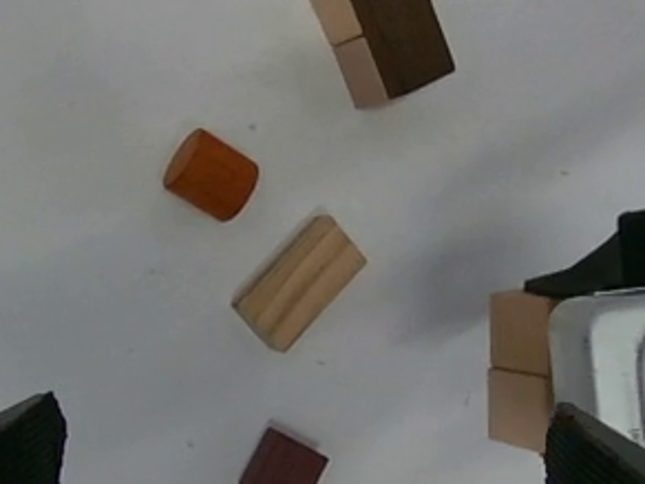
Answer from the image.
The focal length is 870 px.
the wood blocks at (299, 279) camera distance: 38.7 cm
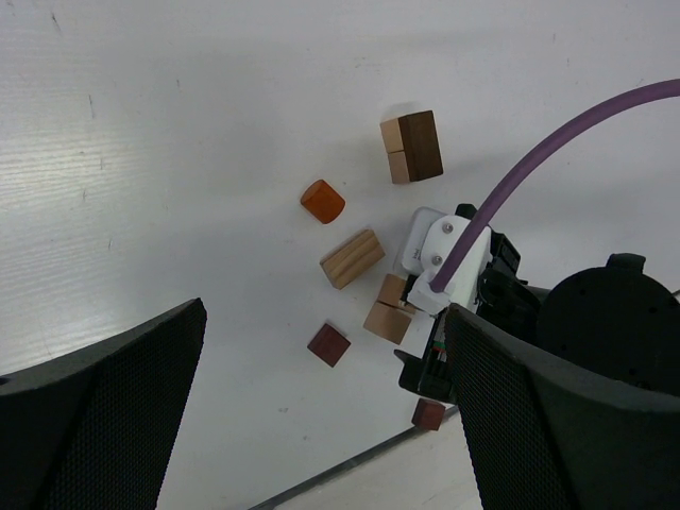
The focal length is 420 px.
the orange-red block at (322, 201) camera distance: 36.3 cm
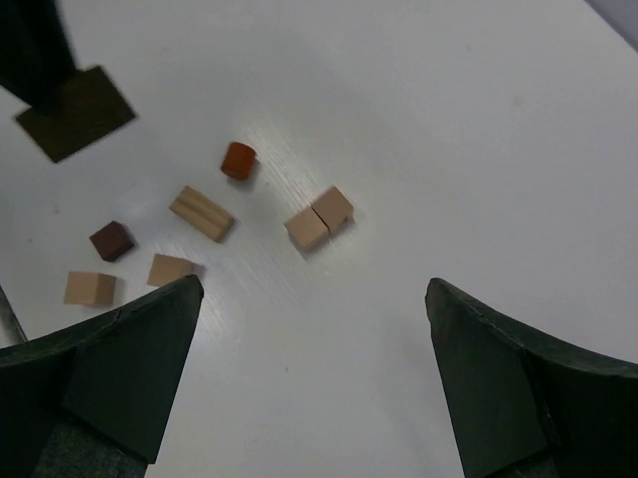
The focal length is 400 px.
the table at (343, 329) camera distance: 37.7 cm
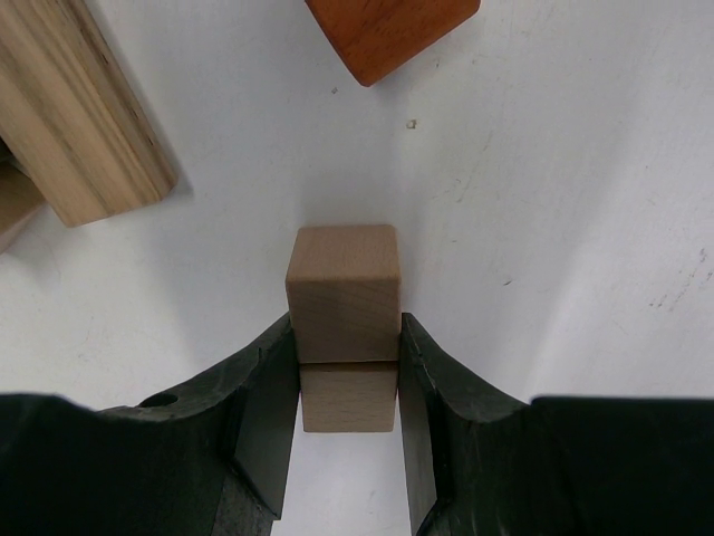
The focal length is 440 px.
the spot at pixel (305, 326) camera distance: 12.1 cm
